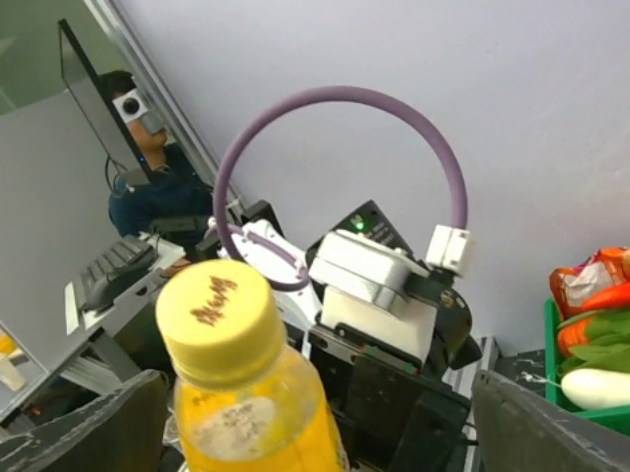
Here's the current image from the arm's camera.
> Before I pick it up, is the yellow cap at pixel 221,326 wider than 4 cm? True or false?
False
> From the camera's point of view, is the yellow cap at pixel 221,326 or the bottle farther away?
The bottle
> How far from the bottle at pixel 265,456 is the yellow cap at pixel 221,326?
4.7 cm
